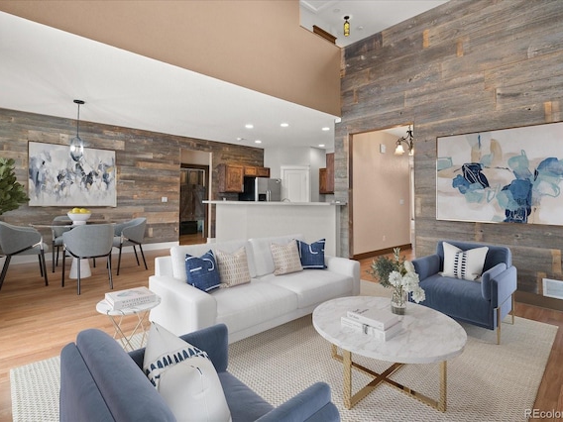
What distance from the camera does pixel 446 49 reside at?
447 centimetres

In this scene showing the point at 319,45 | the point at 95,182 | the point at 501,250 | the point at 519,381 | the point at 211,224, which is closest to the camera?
the point at 519,381

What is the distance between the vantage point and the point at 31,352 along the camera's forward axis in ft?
8.00

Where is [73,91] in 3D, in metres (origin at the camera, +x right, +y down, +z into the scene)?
(-3.07, -1.76, 4.43)

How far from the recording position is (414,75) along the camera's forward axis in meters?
4.79

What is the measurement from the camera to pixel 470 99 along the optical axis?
4.26m

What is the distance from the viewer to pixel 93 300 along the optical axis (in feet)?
12.0

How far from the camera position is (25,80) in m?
4.01

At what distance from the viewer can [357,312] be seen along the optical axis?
81.8 inches

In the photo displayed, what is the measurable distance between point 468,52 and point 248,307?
4441mm

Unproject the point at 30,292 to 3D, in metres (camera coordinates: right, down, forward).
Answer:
(-3.25, 1.06, 3.87)

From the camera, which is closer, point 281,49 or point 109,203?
point 281,49

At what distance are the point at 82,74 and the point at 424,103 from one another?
15.6 feet

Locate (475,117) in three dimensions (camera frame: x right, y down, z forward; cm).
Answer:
(260, -126, 422)

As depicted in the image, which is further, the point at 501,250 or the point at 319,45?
the point at 319,45

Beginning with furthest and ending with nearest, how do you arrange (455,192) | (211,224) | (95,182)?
(211,224)
(95,182)
(455,192)

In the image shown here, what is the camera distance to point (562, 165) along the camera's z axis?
3.59 m

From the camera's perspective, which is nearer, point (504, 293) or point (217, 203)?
point (504, 293)

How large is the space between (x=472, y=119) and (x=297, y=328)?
3.62 meters

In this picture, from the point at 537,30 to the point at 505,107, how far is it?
892 millimetres

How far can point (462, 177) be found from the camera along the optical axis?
4.34 metres

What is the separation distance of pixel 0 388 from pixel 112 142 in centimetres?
556

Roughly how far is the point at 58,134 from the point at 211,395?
6742mm
